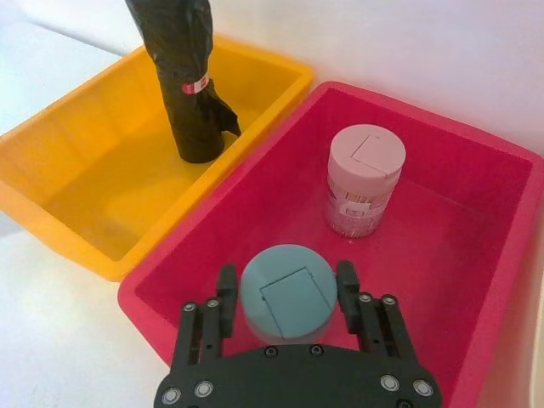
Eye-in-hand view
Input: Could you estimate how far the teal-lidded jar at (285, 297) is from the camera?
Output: It's 161 mm away.
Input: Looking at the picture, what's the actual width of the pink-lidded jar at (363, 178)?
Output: It's about 48 mm across.
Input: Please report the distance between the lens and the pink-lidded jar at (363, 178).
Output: 214 mm.
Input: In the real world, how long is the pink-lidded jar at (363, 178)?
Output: I'd put the pink-lidded jar at (363, 178) at 89 mm.
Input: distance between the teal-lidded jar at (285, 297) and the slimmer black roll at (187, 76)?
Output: Just about 183 mm.
